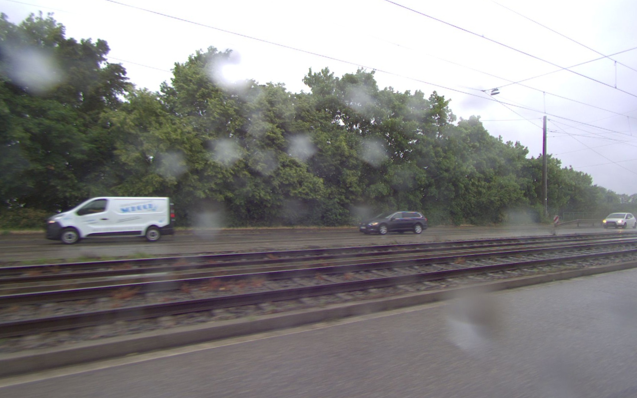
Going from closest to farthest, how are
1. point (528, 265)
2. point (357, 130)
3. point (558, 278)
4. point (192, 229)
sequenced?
point (558, 278) → point (528, 265) → point (192, 229) → point (357, 130)

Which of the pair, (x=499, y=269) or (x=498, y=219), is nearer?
(x=499, y=269)

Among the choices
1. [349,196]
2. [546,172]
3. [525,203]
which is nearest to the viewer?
[349,196]

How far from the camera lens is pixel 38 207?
65.0 feet

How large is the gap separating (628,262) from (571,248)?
2635 mm

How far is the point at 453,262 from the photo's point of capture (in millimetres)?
8913

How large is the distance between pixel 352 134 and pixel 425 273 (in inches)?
963

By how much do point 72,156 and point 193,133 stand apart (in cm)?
917

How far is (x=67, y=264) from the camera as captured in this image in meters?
7.41

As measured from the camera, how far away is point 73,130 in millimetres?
19608

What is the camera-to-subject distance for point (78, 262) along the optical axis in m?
7.67

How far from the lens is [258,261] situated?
7.58 m

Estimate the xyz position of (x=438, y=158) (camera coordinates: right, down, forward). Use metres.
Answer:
(10.85, -3.53, 32.89)

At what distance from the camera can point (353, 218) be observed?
95.7 feet

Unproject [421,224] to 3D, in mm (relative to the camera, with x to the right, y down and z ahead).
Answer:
(6731, 1582, 23605)

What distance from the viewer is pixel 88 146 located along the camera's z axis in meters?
20.6

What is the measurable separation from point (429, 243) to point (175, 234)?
11.1 metres

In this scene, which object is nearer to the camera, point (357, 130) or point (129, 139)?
point (129, 139)

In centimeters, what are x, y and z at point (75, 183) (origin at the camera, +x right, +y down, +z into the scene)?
(-1410, -87, 2050)

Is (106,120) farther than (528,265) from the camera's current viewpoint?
Yes

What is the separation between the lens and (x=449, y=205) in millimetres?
33935

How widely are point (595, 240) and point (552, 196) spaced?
39895mm

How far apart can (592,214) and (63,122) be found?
5847 centimetres
